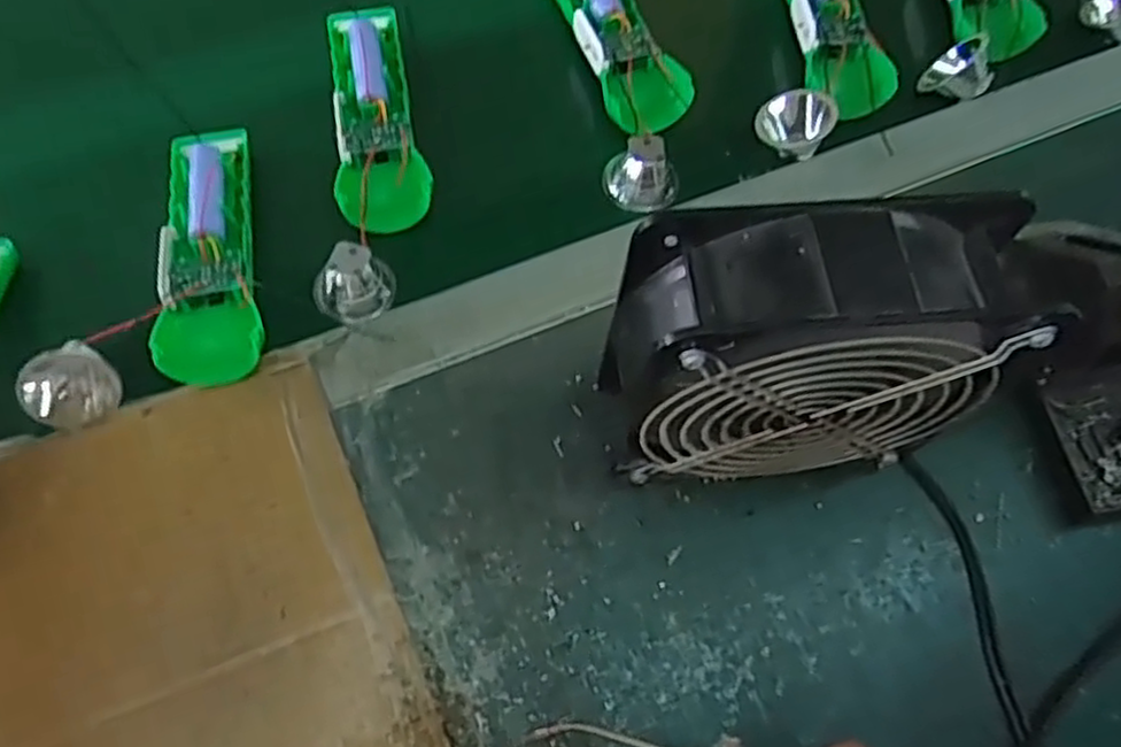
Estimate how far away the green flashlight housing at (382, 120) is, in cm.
48.7
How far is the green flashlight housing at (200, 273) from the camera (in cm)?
43.5
